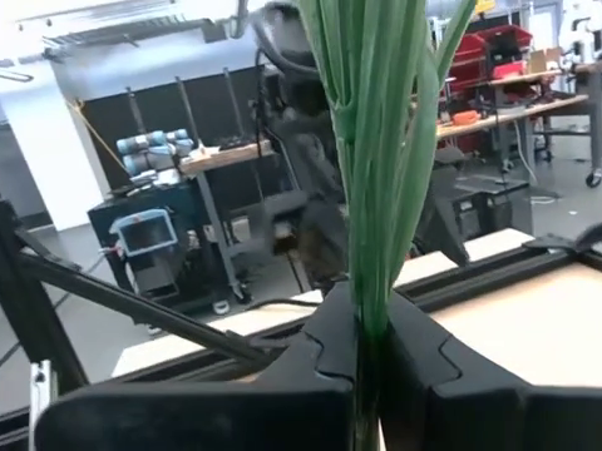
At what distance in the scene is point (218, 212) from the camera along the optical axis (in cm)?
266.3

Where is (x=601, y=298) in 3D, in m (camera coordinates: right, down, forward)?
(0.385, 0.094, 0.494)

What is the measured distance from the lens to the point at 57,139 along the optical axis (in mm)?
4495

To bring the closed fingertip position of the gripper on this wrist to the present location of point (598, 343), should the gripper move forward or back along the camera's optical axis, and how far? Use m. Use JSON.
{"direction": "forward", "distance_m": 0.316}

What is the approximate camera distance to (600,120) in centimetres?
312.3

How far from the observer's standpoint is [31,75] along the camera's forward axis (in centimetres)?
433.3

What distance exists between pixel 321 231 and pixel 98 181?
192.18 inches

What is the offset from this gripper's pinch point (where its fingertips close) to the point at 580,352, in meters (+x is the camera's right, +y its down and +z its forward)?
(0.286, 0.119, 0.311)

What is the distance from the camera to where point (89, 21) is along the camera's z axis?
420.0 centimetres

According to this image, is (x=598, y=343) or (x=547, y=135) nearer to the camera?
(x=598, y=343)

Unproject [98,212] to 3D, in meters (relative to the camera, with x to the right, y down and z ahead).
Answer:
(-1.167, -0.076, 2.409)

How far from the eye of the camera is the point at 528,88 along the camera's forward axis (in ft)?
11.473

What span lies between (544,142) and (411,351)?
4.836 metres

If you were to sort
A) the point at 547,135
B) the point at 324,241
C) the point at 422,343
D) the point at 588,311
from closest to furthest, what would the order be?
the point at 422,343, the point at 324,241, the point at 588,311, the point at 547,135

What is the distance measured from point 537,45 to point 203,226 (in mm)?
3317

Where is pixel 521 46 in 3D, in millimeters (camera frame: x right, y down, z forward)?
(2071, -1682, 3685)

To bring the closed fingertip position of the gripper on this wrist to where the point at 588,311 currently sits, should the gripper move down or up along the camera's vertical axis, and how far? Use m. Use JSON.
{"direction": "down", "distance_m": 0.088}

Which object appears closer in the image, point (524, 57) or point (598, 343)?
point (598, 343)

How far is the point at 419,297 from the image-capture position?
58.1 cm

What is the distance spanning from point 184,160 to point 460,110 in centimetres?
222.2

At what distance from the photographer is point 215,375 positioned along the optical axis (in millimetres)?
528

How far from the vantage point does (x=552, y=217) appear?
2.863 meters

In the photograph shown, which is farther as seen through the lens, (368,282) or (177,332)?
(177,332)

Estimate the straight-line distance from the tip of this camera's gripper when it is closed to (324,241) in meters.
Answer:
0.197

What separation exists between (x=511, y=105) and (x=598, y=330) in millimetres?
3461

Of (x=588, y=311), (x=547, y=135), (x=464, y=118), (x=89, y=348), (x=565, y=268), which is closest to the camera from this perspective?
(x=588, y=311)

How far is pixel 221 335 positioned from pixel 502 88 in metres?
3.931
